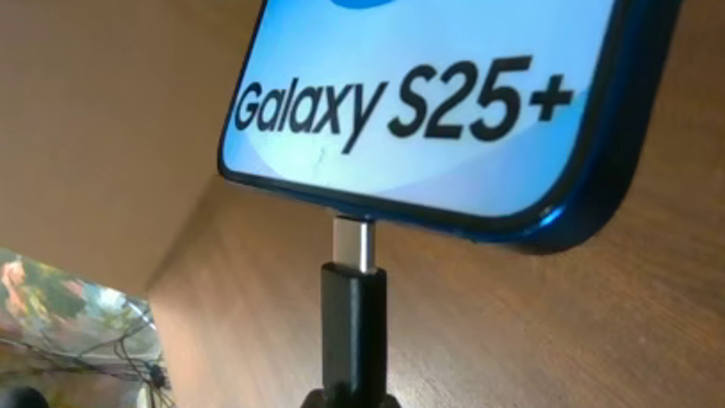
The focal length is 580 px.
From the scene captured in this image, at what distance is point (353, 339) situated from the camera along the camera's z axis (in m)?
0.089

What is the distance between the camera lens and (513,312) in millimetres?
357

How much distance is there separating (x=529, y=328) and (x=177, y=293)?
1.740 feet

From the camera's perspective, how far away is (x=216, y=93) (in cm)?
78.8

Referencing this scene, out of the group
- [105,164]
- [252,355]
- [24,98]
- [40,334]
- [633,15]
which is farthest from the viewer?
[40,334]

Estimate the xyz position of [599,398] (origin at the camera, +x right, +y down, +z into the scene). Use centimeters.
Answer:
(12.2, 10.0, 29.6)

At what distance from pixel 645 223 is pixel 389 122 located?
285mm

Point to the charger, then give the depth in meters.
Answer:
[350,328], 0.089 meters

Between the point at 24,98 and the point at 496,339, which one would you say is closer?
the point at 496,339

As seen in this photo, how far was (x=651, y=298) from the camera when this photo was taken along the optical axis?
11.75 inches

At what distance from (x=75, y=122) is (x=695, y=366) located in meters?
0.709

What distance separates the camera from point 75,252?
781 millimetres

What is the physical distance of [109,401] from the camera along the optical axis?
7.957 feet

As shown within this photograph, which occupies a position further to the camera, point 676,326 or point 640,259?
point 640,259

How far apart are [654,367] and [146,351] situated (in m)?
2.569

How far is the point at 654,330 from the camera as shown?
0.290 meters

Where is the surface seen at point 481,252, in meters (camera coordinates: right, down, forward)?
(0.082, 0.033, 0.397)

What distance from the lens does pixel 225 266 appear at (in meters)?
0.676
